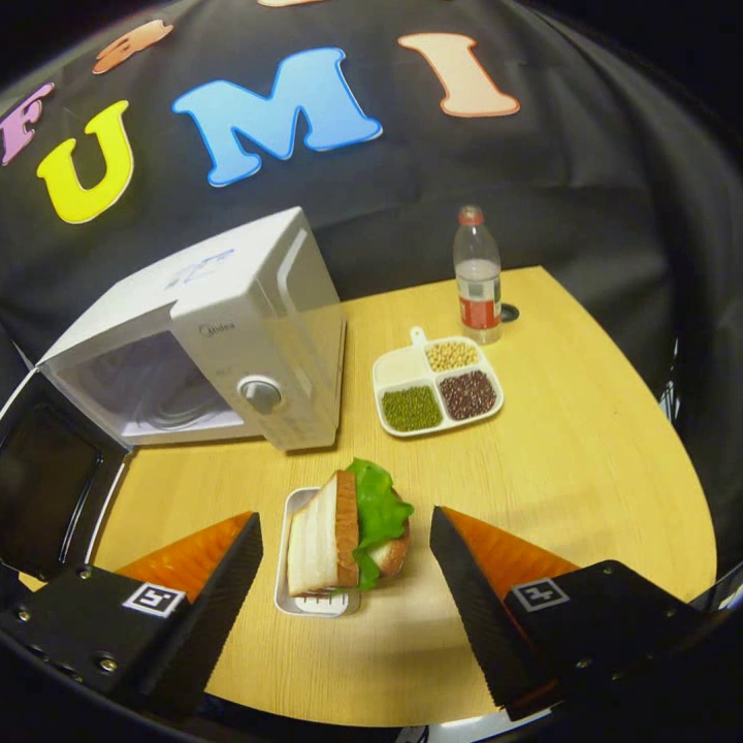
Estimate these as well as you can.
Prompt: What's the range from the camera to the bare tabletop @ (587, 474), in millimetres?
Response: 255

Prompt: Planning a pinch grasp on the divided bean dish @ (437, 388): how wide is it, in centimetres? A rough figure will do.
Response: 16

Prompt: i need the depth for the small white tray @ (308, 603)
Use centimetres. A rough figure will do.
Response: 24

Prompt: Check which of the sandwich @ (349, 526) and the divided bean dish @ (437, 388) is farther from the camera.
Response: divided bean dish

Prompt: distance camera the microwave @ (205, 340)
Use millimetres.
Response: 264

